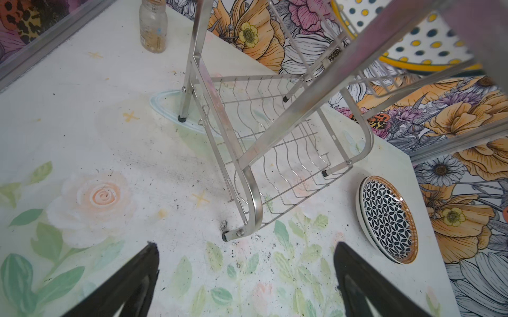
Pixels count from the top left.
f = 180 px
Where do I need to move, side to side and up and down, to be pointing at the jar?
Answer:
left: 0.183 metres; up: 0.151 metres
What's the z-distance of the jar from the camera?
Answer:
approx. 0.340 metres
